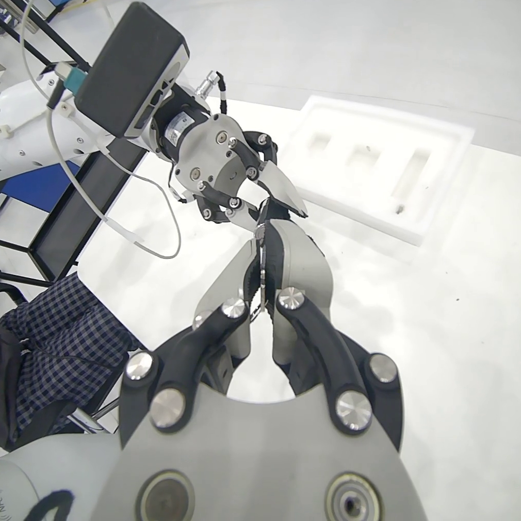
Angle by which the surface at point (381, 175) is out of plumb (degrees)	88
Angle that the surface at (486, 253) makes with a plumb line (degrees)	90
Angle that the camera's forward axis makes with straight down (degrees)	27
